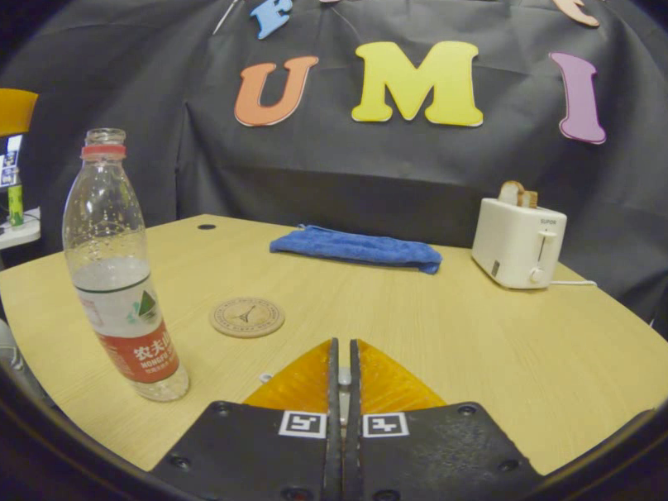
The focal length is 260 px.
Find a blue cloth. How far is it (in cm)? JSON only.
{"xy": [355, 247], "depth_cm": 53.8}
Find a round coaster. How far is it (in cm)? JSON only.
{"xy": [246, 317], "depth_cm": 27.6}
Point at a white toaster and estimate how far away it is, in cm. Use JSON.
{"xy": [517, 243], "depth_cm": 38.3}
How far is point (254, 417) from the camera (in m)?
0.06
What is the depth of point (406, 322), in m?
0.30
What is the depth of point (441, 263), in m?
0.54
